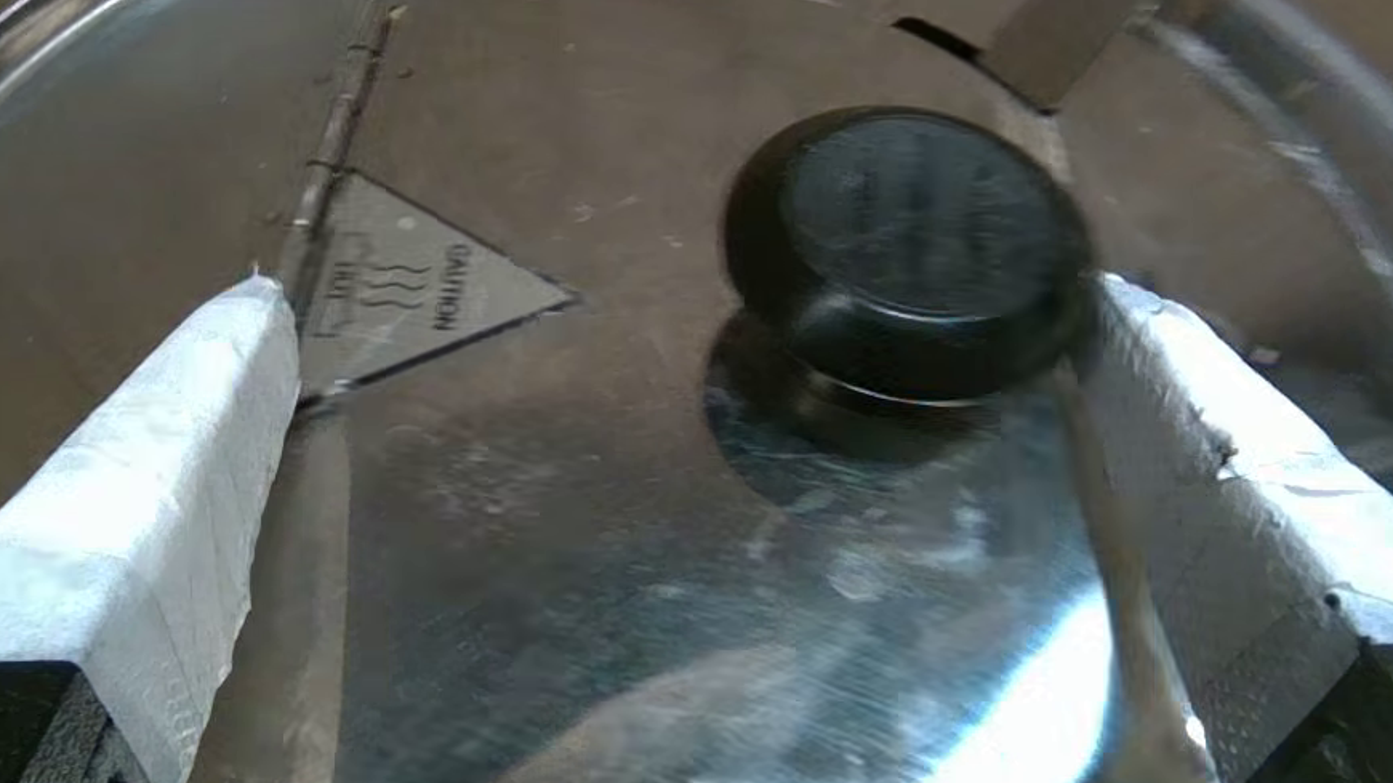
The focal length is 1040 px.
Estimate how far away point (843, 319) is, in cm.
11.5
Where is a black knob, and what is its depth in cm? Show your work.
Pixel: (907, 237)
Endpoints: (726, 255), (1091, 255)
Apparent size = 1091 − 726 = 365 px
Real size ≈ 4.1 cm
Distance from the camera = focal length × real size ÷ apparent size = 1040 × 4.1 ÷ 365 = 11.7 cm
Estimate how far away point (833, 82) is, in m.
0.162
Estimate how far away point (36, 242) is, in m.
0.145
